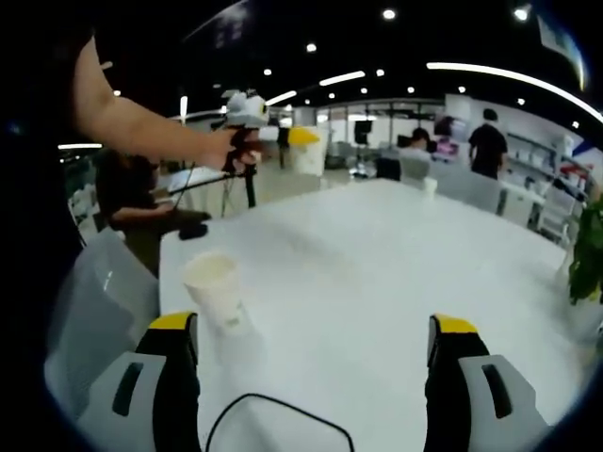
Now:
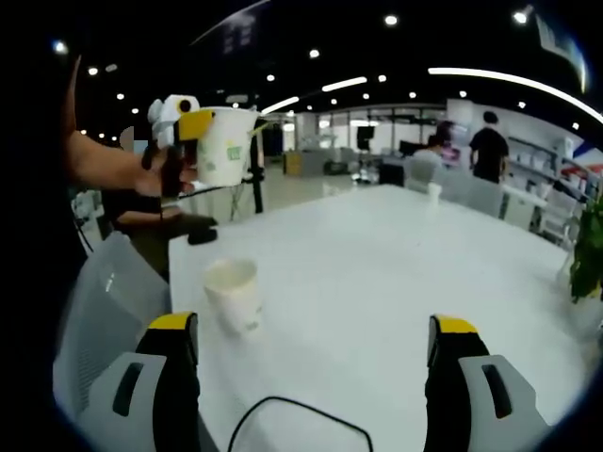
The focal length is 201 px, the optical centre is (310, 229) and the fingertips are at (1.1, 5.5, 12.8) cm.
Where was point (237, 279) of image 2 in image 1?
[218, 275]
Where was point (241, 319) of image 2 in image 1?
[222, 314]
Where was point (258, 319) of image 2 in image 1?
[239, 315]
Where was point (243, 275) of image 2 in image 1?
[223, 271]
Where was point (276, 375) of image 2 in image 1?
[257, 372]
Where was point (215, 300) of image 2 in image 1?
[196, 296]
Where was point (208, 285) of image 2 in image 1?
[189, 282]
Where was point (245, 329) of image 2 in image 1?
[225, 324]
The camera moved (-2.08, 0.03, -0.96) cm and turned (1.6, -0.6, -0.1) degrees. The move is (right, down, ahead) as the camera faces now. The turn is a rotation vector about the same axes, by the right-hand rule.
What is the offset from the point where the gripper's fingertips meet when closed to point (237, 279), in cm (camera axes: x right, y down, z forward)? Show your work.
Same point in image 1: (218, 275)
Lens distortion: too large to triangulate
Depth ≈ 24.9 cm
Right of the camera ≈ -9.7 cm
Down from the camera ≈ 6.6 cm
Offset = (right, down, depth) − fingertips = (-9.7, 6.6, 24.9) − (1.1, 5.5, 12.8) = (-10.8, 1.1, 12.1) cm
Would closing now pinch that exact spot? no
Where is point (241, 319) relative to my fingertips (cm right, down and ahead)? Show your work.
Same point in image 1: (222, 314)
Lens distortion: too large to triangulate
Depth ≈ 23.5 cm
Right of the camera ≈ -9.1 cm
Down from the camera ≈ 11.9 cm
Offset = (right, down, depth) − fingertips = (-9.1, 11.9, 23.5) − (1.1, 5.5, 12.8) = (-10.2, 6.4, 10.7) cm
Would closing now pinch that exact spot? no
